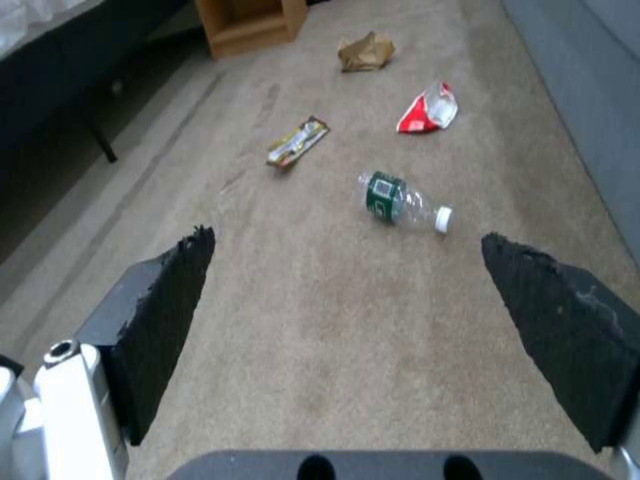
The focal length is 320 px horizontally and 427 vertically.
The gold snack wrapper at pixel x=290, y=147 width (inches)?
Something like 2.6 inches.
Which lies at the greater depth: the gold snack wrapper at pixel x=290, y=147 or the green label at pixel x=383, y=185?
the gold snack wrapper
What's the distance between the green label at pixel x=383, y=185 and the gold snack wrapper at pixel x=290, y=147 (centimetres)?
Around 33.9 centimetres.
